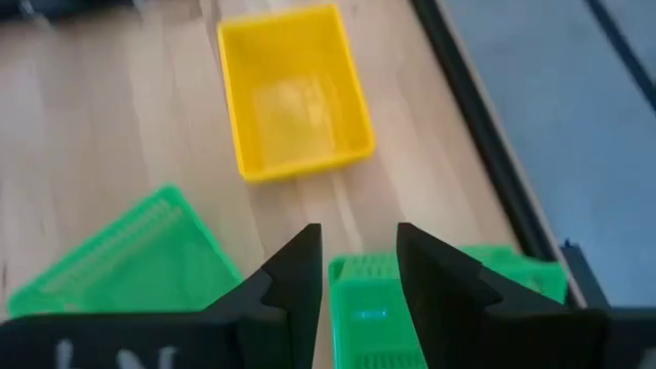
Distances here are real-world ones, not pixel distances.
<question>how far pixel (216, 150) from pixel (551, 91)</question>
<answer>I'd say 1116 mm.</answer>
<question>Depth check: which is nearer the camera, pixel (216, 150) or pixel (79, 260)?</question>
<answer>Pixel (79, 260) is closer to the camera.</answer>
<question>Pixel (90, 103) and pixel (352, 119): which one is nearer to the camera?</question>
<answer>Pixel (352, 119).</answer>
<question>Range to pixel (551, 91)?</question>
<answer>1045 mm.</answer>
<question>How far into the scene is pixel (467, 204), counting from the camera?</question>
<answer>Estimated at 329 mm.</answer>
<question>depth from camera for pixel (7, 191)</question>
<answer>Pixel (7, 191) sits about 337 mm away.</answer>
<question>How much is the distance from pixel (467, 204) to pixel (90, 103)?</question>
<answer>Somewhere around 419 mm.</answer>
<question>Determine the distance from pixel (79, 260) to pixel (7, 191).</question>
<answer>Looks like 148 mm.</answer>
